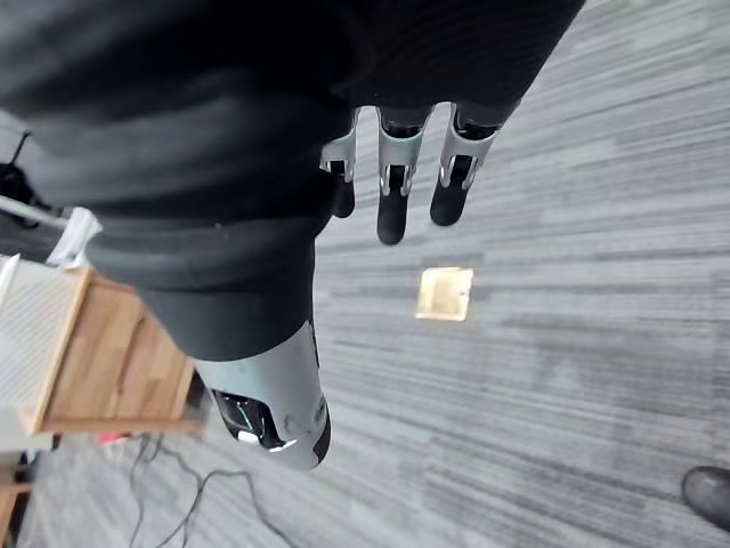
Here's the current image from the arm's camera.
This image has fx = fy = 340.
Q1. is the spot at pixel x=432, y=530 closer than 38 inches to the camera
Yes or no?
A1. Yes

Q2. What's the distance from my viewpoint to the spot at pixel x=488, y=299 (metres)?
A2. Roughly 0.649 metres

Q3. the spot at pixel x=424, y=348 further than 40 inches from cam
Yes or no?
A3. No

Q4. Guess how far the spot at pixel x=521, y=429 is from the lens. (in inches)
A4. Roughly 21.9 inches

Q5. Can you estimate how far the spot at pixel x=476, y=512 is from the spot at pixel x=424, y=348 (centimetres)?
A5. Roughly 28.4 centimetres

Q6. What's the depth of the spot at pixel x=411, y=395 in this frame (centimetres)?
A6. Roughly 69.0 centimetres

